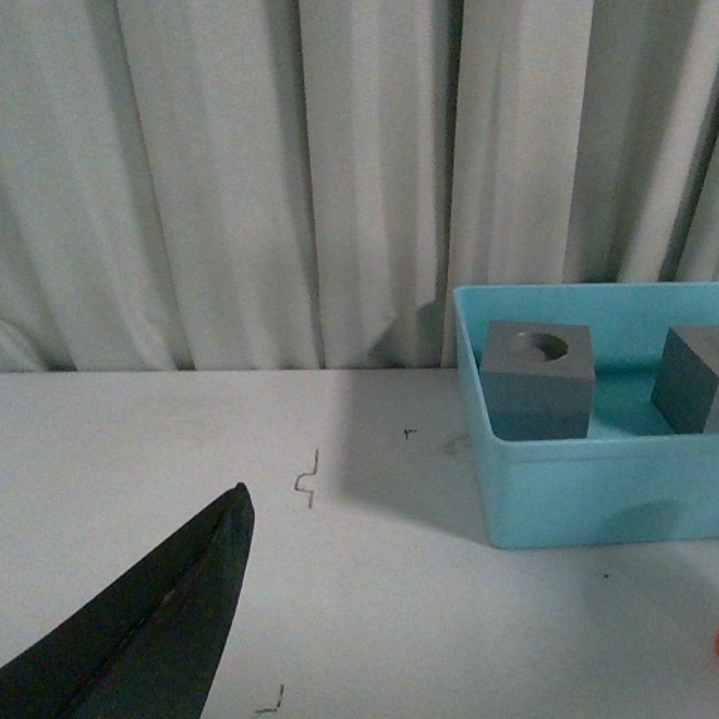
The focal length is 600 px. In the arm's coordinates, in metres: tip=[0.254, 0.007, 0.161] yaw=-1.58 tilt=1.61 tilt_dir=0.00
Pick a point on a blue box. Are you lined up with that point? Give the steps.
Blue box: pixel (631, 483)
Going straight down, the gripper lands: below the image
Error right in the image ≈ 0.128 m
Error up in the image ≈ 0.230 m
Image right, in the arm's axes = (cos(yaw), sin(yaw)) = (cos(-1.58), sin(-1.58)) = (-0.009, -1.000)
Image up, in the arm's axes = (-sin(yaw), cos(yaw)) = (1.000, -0.009)
Move = error right · image right + error up · image up = 0.128 · (-0.009, -1.000) + 0.230 · (1.000, -0.009) = (0.229, -0.130) m
Goal = tip + move = (0.254, 0.007) + (0.229, -0.130) = (0.483, -0.123) m
Length of the move = √(0.229² + (-0.130)²) = 0.263 m
Lined up (within 0.02 m)? 0.263 ≥ 0.02, so no
